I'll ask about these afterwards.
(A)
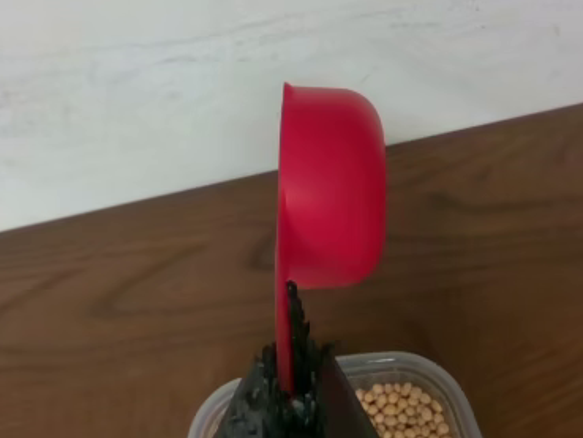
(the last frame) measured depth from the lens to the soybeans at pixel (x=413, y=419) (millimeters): 300
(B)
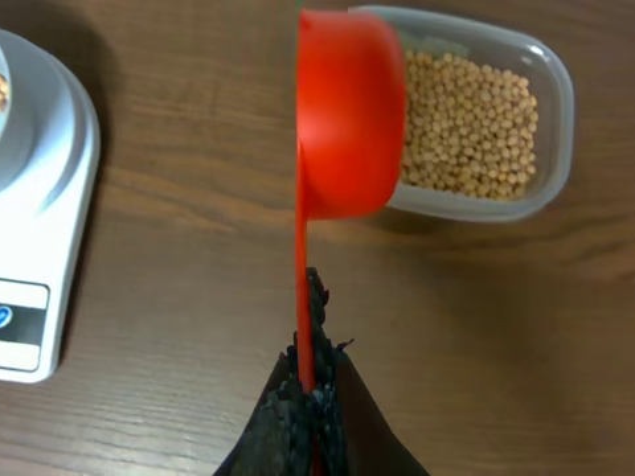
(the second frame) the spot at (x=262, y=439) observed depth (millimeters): 61
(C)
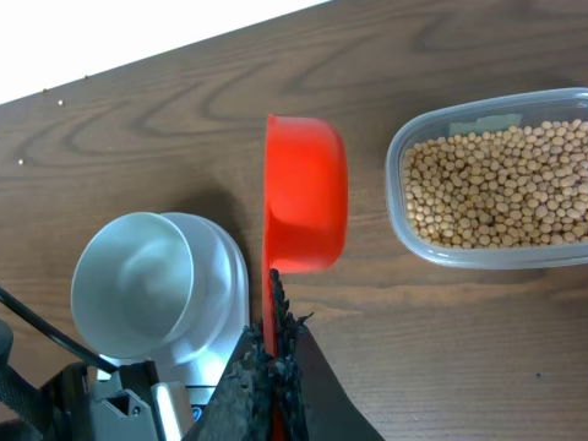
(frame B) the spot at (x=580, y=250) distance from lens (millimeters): 323
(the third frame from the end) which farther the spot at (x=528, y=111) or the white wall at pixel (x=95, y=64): spot at (x=528, y=111)
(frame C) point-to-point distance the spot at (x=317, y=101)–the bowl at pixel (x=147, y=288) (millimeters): 257
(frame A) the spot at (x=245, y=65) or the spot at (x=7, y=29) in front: spot at (x=7, y=29)
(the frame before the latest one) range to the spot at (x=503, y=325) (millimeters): 309
